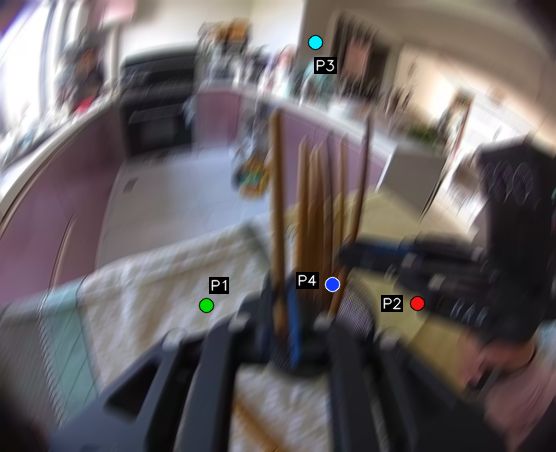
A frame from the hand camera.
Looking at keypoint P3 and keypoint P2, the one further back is keypoint P3.
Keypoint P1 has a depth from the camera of 239 millimetres.
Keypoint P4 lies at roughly 175 millimetres from the camera.
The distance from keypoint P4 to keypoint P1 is 156 millimetres.
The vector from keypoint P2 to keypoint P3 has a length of 1900 millimetres.
